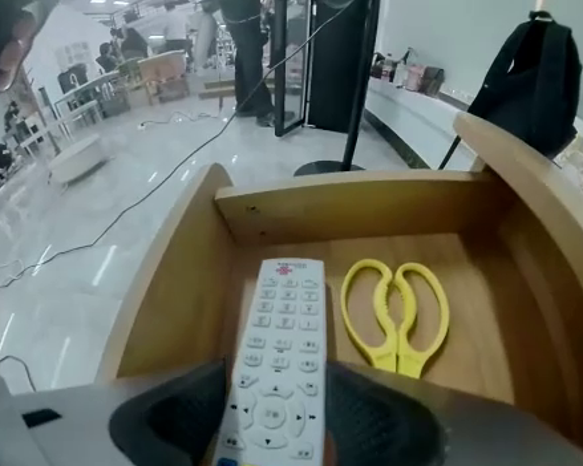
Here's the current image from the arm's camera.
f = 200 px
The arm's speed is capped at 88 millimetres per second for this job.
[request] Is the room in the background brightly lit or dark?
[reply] The room in the background is brightly lit.
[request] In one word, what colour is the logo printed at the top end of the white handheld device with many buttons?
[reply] Red
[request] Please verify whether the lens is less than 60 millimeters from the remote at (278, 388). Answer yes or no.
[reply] No.
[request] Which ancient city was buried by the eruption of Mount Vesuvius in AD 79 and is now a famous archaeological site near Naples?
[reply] The city was Pompeii.
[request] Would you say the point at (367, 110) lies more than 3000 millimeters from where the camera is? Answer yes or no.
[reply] No.
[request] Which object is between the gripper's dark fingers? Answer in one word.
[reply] Remote
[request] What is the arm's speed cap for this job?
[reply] The arm's speed is capped at 88 millimetres per second.
